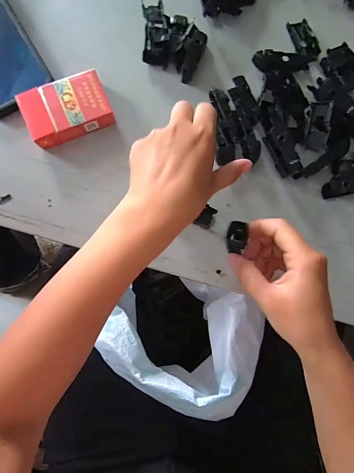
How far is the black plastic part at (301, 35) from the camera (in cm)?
34.1
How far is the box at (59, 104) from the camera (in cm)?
30.3
